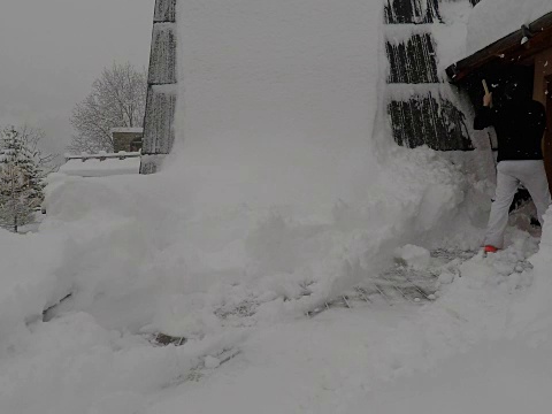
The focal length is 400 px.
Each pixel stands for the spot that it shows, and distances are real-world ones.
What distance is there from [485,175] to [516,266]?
1.97 m

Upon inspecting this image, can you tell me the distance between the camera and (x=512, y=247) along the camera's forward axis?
14.4ft

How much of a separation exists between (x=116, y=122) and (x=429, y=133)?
112ft

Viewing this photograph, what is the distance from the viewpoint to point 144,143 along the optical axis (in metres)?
5.57

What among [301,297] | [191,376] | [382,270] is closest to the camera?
[191,376]

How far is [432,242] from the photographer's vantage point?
488cm

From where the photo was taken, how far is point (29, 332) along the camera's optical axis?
7.57 ft

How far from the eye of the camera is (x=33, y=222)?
23224 mm

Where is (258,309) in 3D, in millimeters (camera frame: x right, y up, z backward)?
(-137, -820, -3180)

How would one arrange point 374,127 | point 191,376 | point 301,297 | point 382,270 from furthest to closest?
point 374,127, point 382,270, point 301,297, point 191,376

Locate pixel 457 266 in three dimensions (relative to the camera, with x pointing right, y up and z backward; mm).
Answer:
(1884, -616, -4047)

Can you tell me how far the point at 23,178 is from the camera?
72.5ft

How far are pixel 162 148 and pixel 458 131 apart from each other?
4104mm

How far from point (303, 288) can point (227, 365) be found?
1.31 metres

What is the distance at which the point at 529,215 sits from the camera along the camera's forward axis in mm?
5445

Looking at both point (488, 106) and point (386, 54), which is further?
point (386, 54)

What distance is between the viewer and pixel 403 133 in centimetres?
549

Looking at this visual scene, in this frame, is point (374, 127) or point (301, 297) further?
point (374, 127)

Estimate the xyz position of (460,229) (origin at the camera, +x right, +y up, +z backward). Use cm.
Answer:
(238, -29, -502)

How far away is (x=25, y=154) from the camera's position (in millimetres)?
22538

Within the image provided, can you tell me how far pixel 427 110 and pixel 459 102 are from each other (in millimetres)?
505

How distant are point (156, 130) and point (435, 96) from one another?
4.00 m

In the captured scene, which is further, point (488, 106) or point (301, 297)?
point (488, 106)
